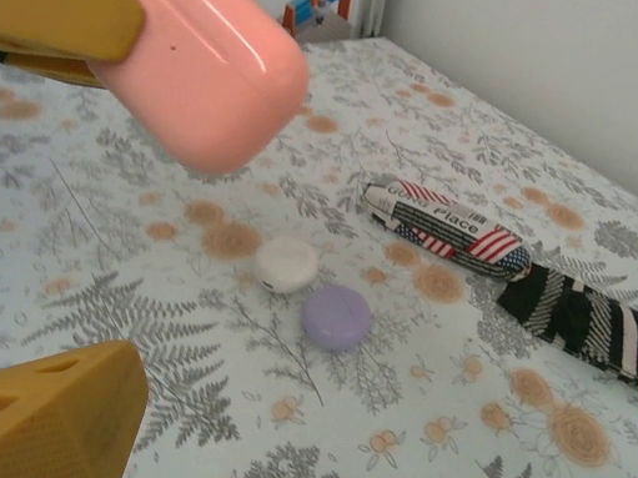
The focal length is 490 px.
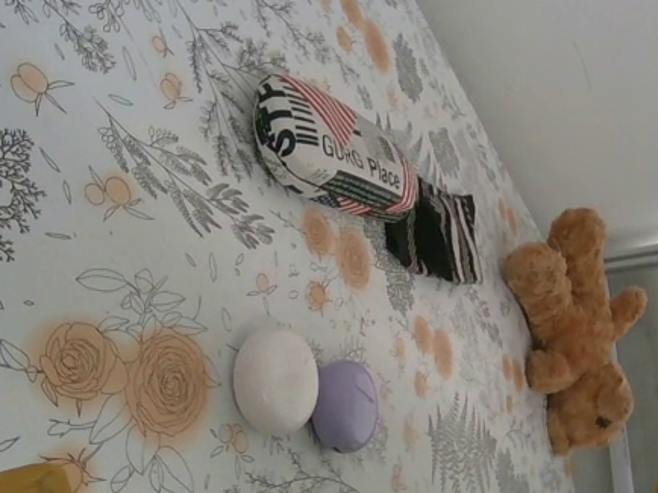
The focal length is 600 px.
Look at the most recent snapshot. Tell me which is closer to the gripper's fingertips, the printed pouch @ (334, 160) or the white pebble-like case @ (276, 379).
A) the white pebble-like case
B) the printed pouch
A) the white pebble-like case
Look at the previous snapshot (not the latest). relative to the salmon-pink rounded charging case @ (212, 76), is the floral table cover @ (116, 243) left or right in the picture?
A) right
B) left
B) left
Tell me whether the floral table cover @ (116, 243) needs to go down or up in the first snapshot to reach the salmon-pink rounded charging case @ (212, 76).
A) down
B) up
B) up
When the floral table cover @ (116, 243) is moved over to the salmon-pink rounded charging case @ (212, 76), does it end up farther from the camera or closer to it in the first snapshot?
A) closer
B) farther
A) closer
